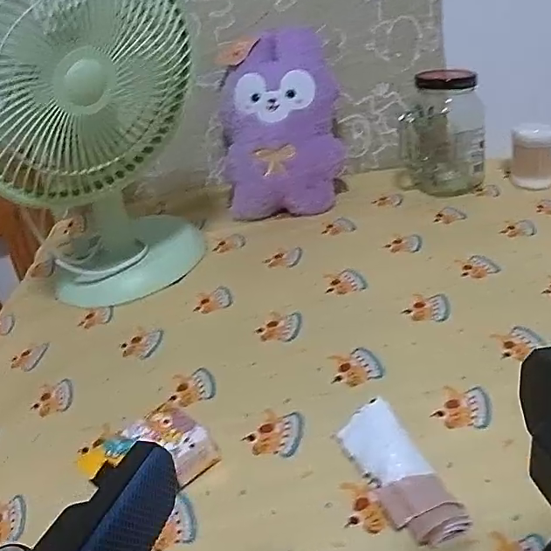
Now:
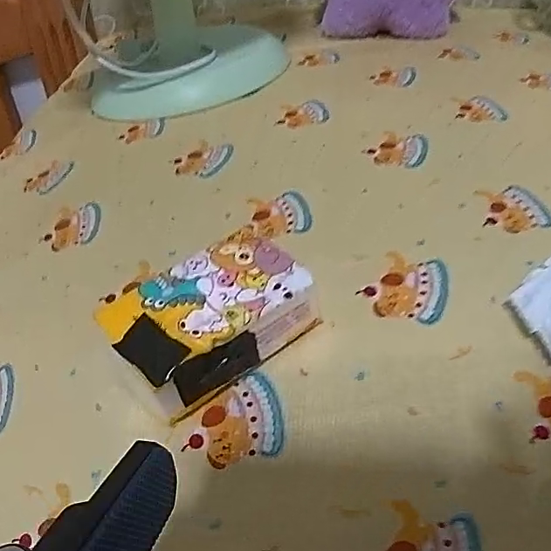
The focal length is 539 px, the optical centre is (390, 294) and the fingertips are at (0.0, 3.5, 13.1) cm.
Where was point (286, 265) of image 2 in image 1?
[191, 425]
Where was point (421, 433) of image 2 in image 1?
[277, 525]
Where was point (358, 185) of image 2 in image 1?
[248, 359]
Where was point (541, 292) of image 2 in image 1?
[356, 429]
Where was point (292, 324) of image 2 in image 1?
[199, 463]
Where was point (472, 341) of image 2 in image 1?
[315, 465]
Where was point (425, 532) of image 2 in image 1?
out of view
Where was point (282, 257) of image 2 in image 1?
[188, 420]
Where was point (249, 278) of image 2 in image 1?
[169, 435]
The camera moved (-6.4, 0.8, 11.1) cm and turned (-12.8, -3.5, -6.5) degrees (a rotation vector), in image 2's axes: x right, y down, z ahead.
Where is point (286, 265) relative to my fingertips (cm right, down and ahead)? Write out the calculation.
Match in image 1: (191, 425)
Lens distortion: too large to triangulate
Estimated depth ≈ 20.0 cm
Right of the camera = (x − centre x) × depth / focal length = (286 − 390) × 20.0 / 539 = -3.9 cm
Down from the camera = (y − centre y) × depth / focal length = (265 − 294) × 20.0 / 539 = -1.1 cm
Offset = (right, down, depth) − fingertips = (-3.9, -1.1, 20.0) − (0.0, 3.5, 13.1) = (-3.9, -4.6, 6.9) cm
Is that point where the fingertips would close? no
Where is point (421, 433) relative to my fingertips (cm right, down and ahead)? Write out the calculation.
Match in image 1: (277, 525)
Lens distortion: too large to triangulate
Estimated depth ≈ 17.7 cm
Right of the camera = (x − centre x) × depth / focal length = (421 − 390) × 17.7 / 539 = 1.0 cm
Down from the camera = (y − centre y) × depth / focal length = (433 − 294) × 17.7 / 539 = 4.6 cm
Offset = (right, down, depth) − fingertips = (1.0, 4.6, 17.7) − (0.0, 3.5, 13.1) = (1.0, 1.1, 4.6) cm
Is that point where the fingertips would close? no
